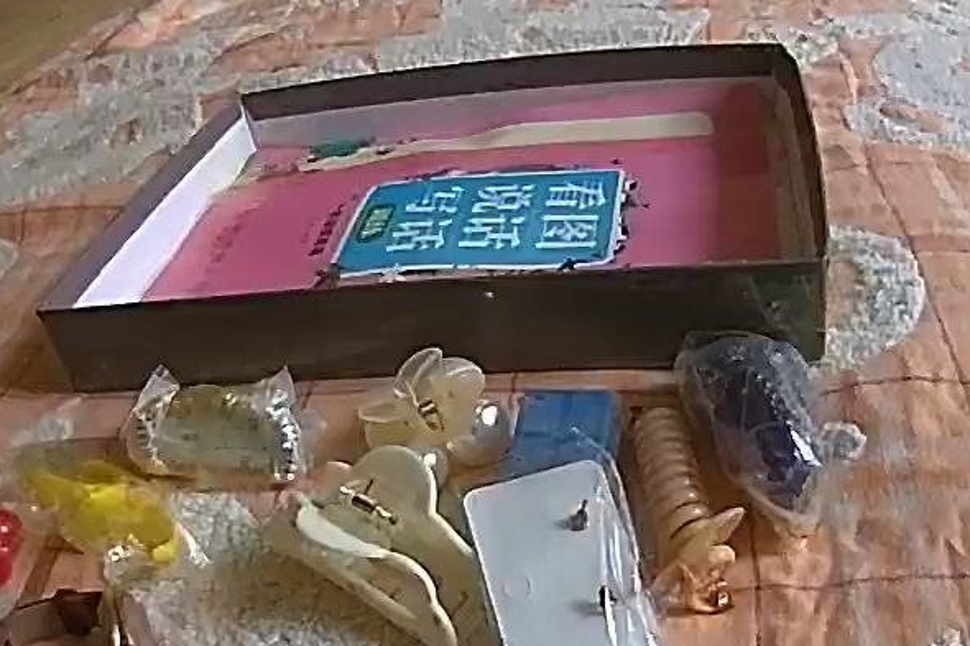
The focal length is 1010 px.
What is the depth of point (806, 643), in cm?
25.4
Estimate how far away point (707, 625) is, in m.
0.27
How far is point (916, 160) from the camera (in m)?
0.42
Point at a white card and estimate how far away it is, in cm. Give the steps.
Position in the image: (563, 597)
Opposite edges: (490, 614), (640, 571)
Apparent size = sqrt((640 - 490)^2 + (614 - 571)^2) = 156 px
True size ≈ 4.2 cm
Distance = focal length * true size / apparent size = 1010 * 4.2 / 156 = 27.2 cm
